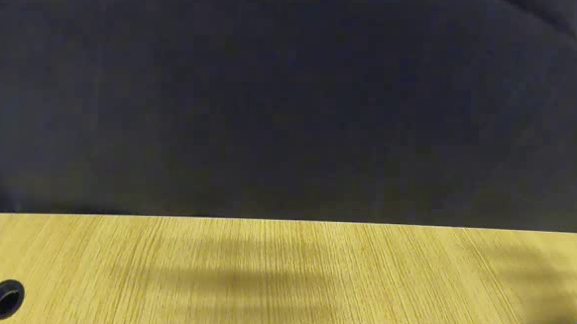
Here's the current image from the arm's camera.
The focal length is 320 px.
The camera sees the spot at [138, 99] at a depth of 22.9 cm.
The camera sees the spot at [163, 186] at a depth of 29.3 cm.
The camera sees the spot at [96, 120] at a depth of 23.7 cm.
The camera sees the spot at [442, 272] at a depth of 27.9 cm.
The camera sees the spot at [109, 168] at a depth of 27.3 cm.
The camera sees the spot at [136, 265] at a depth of 26.0 cm.
